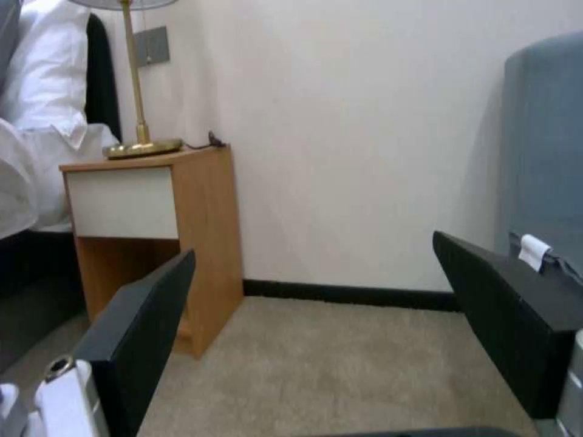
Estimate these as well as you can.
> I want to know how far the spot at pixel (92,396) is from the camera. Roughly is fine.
68 millimetres.
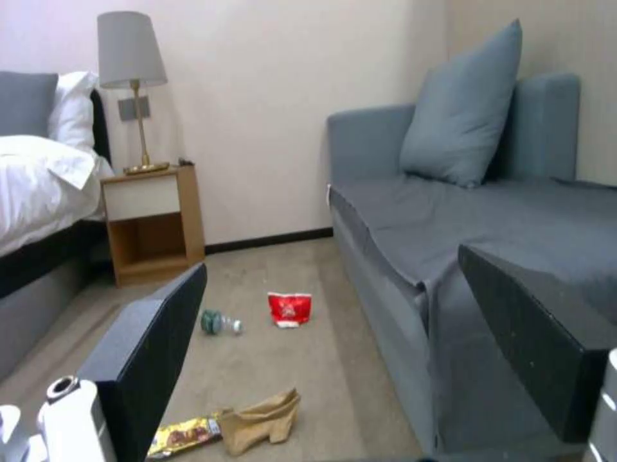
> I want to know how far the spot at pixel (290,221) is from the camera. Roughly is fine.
2026 millimetres.
